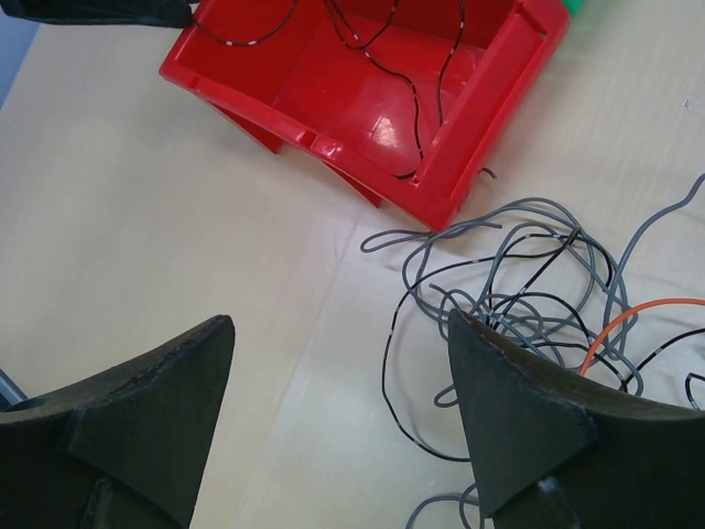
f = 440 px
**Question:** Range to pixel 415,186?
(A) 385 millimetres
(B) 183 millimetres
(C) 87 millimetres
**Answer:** (B) 183 millimetres

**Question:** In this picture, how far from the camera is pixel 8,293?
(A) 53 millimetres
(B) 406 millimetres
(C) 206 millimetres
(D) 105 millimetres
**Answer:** (B) 406 millimetres

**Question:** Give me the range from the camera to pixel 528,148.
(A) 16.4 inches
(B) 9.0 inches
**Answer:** (B) 9.0 inches

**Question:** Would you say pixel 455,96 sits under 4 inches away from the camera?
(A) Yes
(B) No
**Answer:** (B) No

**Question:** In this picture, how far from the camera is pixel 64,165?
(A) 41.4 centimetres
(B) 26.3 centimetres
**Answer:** (A) 41.4 centimetres

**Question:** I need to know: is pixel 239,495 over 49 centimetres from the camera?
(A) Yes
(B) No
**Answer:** (B) No

